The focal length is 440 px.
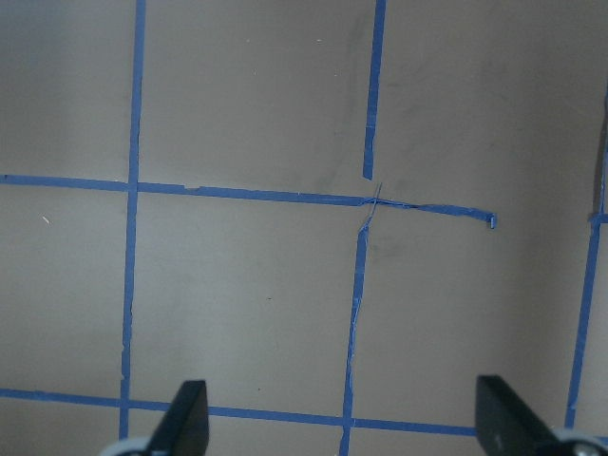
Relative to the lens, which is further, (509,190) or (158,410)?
(158,410)

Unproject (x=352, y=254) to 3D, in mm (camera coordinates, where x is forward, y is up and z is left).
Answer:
(464, -26, -50)

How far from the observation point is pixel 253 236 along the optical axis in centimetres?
46.5

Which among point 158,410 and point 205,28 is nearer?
point 205,28

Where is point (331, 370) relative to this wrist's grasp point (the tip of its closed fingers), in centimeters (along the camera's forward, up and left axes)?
(31.6, -9.4, -1.6)

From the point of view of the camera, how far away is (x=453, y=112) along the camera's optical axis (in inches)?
17.61

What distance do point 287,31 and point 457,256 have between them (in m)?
0.288

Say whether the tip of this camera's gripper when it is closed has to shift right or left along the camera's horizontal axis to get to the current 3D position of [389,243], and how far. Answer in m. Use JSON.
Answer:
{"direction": "right", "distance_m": 0.076}

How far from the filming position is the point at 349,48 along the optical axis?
1.459 feet

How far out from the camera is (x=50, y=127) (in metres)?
0.461

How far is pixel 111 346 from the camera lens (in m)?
0.482

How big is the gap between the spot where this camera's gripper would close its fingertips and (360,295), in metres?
0.311

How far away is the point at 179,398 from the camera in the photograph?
0.132m

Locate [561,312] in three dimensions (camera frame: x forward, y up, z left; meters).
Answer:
(0.462, -0.087, -0.270)

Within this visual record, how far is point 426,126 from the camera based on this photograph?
0.449 metres

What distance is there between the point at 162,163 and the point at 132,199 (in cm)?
5.0

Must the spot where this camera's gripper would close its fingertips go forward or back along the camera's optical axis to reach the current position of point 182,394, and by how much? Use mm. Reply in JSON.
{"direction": "back", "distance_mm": 27}

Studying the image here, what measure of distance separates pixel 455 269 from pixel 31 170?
0.459 m

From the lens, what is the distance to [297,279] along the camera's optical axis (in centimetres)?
46.8

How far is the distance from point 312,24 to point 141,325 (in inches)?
14.30

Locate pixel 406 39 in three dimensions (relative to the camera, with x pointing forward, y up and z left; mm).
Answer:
(442, 191, -101)

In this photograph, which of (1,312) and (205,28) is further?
(1,312)

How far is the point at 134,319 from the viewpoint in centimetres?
47.8

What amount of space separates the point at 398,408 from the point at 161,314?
0.902 ft

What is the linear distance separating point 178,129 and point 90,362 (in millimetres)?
272
